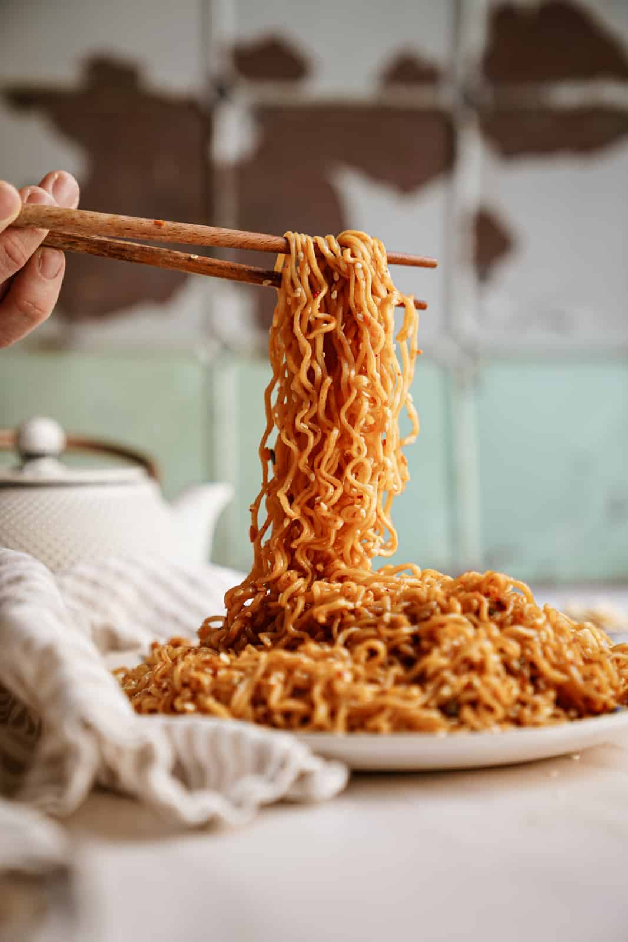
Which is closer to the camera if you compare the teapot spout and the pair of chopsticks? I'd say the pair of chopsticks.
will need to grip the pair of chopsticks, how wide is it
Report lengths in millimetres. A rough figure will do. It's about 22 millimetres across.
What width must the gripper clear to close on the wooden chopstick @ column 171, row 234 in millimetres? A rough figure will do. I'd estimate 9 millimetres.
